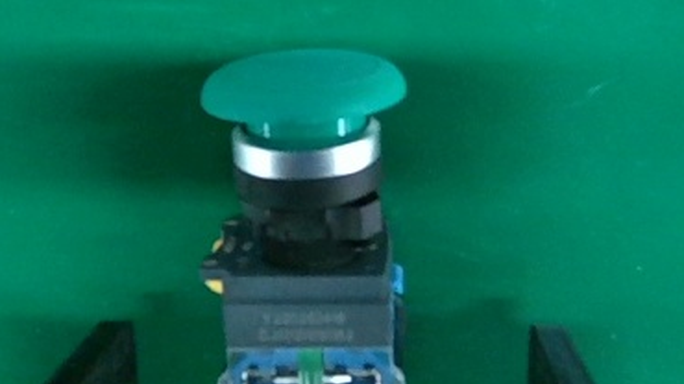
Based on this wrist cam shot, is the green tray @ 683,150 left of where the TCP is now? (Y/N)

N

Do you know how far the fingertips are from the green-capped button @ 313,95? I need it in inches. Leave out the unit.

2.6

